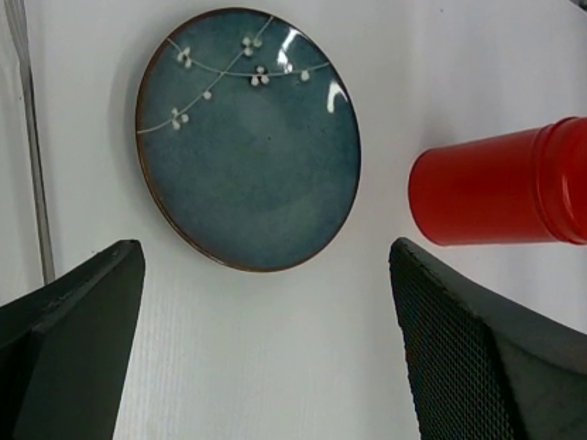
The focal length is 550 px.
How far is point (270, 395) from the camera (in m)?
0.444
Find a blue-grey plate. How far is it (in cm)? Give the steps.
Pixel: (246, 124)
Opposite edges: (189, 22), (307, 259)
Apparent size = √((307 − 189)² + (259 − 22)²) = 265 px
Real size ≈ 21.0 cm
Distance = focal length × real size / apparent size = 550 × 21.0 / 265 = 43.6 cm
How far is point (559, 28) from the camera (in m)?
0.787
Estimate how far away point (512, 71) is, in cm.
70.4
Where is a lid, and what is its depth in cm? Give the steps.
Pixel: (582, 148)
Opposite edges: (585, 117), (585, 243)
Apparent size = 243 − 117 = 126 px
Real size ≈ 10.5 cm
Distance = focal length × real size / apparent size = 550 × 10.5 / 126 = 45.8 cm
